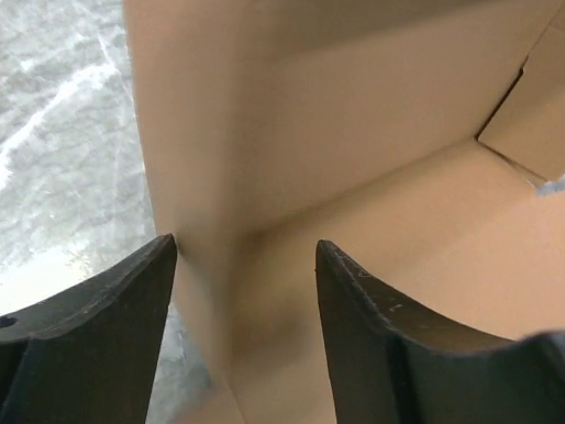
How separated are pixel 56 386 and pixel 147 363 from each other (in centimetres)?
5.4

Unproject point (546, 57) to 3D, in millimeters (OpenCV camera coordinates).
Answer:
(154, -90, 254)

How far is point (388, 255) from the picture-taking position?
23.6 centimetres

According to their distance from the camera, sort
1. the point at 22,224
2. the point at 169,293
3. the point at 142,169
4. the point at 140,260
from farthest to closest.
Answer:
the point at 142,169
the point at 22,224
the point at 169,293
the point at 140,260

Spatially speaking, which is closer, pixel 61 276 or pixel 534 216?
pixel 61 276

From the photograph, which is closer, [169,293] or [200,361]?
[169,293]

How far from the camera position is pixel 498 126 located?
0.292 meters

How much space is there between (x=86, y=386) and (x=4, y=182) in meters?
0.192

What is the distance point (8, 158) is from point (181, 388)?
0.157m

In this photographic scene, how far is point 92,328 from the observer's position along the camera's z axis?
0.263 feet

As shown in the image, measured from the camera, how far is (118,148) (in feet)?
0.814

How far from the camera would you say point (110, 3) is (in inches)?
10.53

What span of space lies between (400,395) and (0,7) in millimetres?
301

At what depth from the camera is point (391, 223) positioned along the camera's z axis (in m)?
0.244

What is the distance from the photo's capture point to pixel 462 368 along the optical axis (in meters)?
0.045

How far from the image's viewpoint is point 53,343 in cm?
6.5

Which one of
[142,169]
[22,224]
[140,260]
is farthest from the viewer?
[142,169]

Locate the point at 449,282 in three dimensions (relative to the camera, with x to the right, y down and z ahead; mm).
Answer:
(92, 39, 244)

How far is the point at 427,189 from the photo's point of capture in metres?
0.266

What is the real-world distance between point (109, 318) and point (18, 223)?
0.561 feet

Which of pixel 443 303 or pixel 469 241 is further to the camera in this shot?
pixel 469 241

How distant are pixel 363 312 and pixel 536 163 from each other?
26.3 centimetres

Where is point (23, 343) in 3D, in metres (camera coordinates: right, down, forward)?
(-0.036, 0.018, 0.058)
